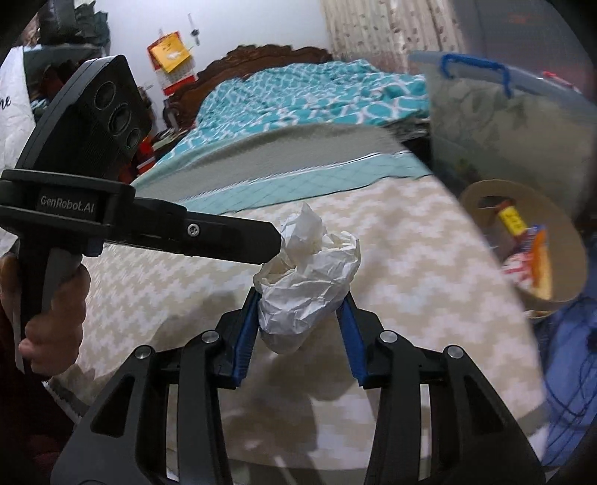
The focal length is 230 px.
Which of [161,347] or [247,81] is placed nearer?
[161,347]

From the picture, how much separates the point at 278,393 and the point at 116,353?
0.183 metres

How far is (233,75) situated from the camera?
1.774 m

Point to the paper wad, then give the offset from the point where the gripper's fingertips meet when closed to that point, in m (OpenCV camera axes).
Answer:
(310, 284), offset (0.004, -0.017, -0.031)

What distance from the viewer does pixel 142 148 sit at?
1.693 metres

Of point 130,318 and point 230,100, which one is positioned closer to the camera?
point 130,318

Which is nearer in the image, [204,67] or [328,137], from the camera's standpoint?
[328,137]

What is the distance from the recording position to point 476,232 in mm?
171

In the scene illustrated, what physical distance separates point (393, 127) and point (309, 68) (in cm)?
176.5

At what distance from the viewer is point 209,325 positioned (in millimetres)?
176

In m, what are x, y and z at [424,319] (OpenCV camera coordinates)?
(0.090, 0.056, 0.139)

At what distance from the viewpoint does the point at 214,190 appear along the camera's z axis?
384 mm

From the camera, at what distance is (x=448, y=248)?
17.4 centimetres

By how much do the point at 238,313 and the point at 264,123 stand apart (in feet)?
2.223

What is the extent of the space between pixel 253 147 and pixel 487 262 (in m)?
0.517

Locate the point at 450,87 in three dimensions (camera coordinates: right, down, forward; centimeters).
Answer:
(30.8, -30.8, 31.0)

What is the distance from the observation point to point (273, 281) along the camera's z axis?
113 millimetres

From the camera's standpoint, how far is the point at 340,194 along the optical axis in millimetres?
275
